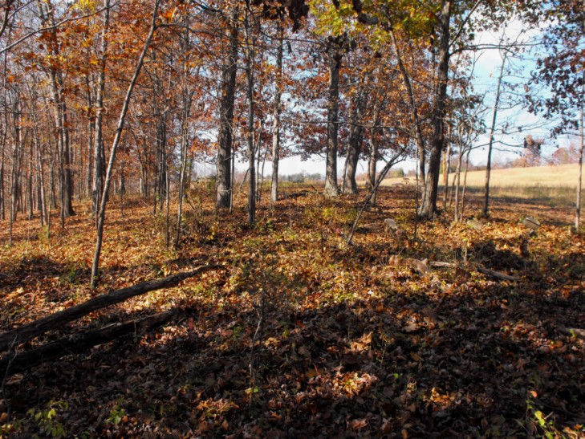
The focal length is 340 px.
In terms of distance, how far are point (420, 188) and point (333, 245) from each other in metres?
6.15

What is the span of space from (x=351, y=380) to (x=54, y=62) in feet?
27.4

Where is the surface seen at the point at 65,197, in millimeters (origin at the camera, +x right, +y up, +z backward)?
(-10586, 1046, -15703)

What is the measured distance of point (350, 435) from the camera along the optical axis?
352 centimetres

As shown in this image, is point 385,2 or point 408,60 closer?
point 385,2

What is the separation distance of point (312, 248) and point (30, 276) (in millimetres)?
6945

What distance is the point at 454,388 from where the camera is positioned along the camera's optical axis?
398 cm

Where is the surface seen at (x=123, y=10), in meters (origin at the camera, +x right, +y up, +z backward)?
(-4.42, 5.48, -8.85)

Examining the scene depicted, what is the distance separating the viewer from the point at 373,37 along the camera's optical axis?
29.4ft

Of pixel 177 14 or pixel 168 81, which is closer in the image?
pixel 177 14

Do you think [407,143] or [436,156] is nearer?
[407,143]

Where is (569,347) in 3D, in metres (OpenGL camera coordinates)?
(3.65, -1.68, -4.44)

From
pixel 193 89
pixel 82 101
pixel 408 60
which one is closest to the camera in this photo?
pixel 193 89

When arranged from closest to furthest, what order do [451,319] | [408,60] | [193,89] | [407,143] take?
[451,319]
[407,143]
[193,89]
[408,60]

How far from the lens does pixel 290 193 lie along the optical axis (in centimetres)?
1630

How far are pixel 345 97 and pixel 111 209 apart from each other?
1279 cm

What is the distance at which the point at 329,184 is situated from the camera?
15.4 metres

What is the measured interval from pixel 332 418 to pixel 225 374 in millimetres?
1594

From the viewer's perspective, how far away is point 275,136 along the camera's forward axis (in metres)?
13.5

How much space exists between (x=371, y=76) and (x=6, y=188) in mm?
40754

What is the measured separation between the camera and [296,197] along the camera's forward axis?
15.2 meters

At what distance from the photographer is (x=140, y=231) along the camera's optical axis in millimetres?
11324

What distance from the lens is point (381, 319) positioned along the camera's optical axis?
17.8 ft
